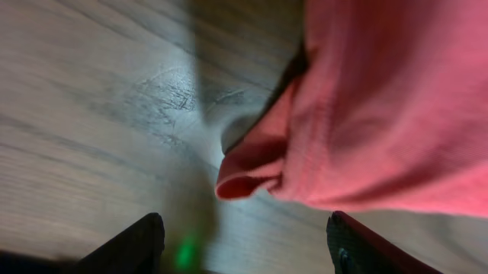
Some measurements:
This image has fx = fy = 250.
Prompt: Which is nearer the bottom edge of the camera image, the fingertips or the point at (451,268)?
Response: The point at (451,268).

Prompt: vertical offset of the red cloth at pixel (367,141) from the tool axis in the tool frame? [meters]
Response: Up: 0.025 m.

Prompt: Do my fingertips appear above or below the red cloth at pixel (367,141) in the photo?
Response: Below.

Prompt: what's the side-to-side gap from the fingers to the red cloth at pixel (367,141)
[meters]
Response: Right: 0.052 m.

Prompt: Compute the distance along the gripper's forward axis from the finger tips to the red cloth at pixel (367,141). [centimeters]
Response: 2.3 cm.

